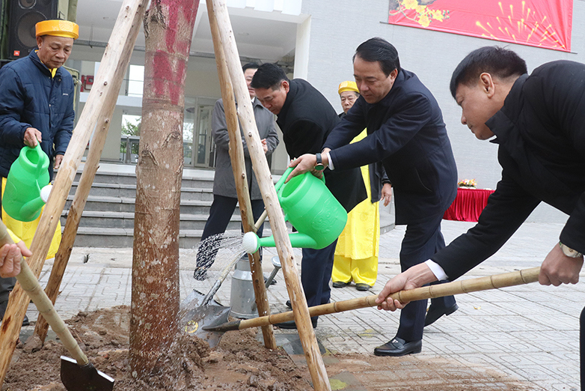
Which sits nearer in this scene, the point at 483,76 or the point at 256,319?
the point at 483,76

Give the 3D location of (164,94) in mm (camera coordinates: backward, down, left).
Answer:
(-2369, -438, 554)

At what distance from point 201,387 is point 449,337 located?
6.48 ft

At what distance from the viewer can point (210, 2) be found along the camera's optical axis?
94.8 inches

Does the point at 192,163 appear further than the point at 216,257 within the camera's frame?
Yes

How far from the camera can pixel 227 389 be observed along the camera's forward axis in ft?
8.22

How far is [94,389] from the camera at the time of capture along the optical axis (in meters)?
2.25

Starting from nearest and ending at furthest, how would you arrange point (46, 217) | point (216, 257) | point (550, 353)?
point (46, 217)
point (550, 353)
point (216, 257)

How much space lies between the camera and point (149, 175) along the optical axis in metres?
2.35

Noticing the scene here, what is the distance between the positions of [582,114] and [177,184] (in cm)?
162

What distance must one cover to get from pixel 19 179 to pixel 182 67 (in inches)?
49.9

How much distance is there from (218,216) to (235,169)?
2.21 metres

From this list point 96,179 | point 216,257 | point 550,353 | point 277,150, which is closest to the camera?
point 550,353

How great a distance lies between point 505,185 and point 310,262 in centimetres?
184

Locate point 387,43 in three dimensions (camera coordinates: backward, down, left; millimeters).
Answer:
(-3211, -910, -566)

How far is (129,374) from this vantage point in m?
2.39

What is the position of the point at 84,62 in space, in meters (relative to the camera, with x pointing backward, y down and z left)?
(-16.76, -4.07, 6.36)

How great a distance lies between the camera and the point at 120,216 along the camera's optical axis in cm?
719

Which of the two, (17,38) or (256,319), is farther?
(17,38)

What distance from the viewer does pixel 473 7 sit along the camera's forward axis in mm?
11288

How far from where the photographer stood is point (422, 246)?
338cm

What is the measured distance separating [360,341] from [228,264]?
1.03 metres

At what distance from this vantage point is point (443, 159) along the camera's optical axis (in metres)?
3.34
